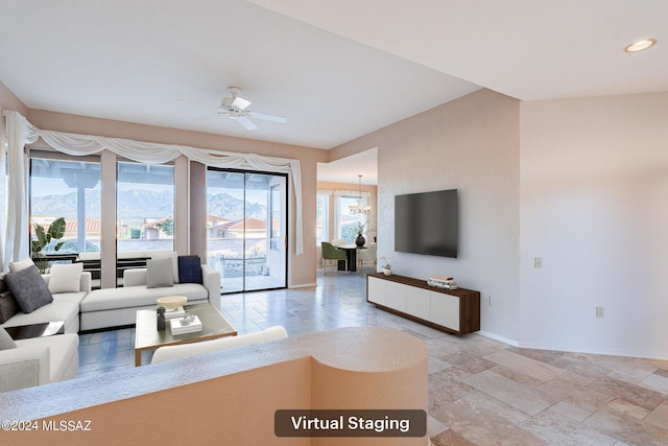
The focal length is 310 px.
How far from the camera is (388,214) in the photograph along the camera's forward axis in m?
5.54

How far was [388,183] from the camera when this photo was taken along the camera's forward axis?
5504mm

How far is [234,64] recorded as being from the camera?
3346 millimetres

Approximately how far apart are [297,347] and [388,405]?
0.39 metres

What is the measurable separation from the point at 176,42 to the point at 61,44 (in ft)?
3.74

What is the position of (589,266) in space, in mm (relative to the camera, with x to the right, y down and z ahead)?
(2825, 485, 3438)

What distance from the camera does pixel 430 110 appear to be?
15.3 feet

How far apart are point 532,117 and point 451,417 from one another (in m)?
3.25

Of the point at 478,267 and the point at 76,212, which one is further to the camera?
the point at 76,212

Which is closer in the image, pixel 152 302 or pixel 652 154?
pixel 652 154

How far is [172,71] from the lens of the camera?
3504 mm

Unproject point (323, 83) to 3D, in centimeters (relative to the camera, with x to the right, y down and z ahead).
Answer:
(-13, -170, 377)

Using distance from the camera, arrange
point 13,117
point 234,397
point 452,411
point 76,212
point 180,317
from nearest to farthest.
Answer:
point 234,397, point 452,411, point 180,317, point 13,117, point 76,212

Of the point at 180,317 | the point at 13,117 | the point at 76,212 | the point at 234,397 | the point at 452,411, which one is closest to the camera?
the point at 234,397

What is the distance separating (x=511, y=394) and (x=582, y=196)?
233 centimetres

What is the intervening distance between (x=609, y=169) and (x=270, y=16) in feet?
12.4

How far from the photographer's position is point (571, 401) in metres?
2.45

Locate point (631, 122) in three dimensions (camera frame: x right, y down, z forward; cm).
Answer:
(317, -107, 330)

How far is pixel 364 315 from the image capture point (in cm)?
476

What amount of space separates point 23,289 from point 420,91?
16.3ft

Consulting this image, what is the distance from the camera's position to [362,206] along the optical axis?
412 inches

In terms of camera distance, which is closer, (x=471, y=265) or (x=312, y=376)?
(x=312, y=376)

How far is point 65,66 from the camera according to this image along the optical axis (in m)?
3.40
